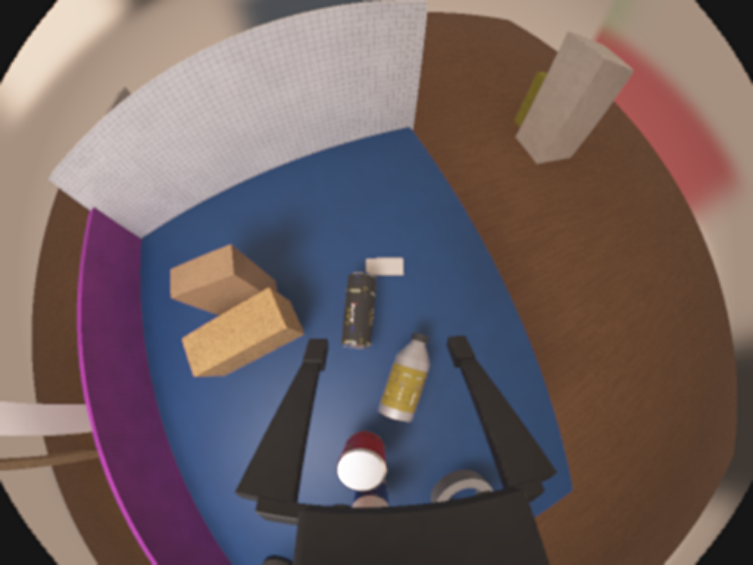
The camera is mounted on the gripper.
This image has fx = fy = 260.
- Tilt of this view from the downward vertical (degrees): 16°
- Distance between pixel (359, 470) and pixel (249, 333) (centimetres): 27.1 cm
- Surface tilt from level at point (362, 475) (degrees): 0°
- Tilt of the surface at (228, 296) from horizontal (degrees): 90°
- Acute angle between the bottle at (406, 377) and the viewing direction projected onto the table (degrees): 20°
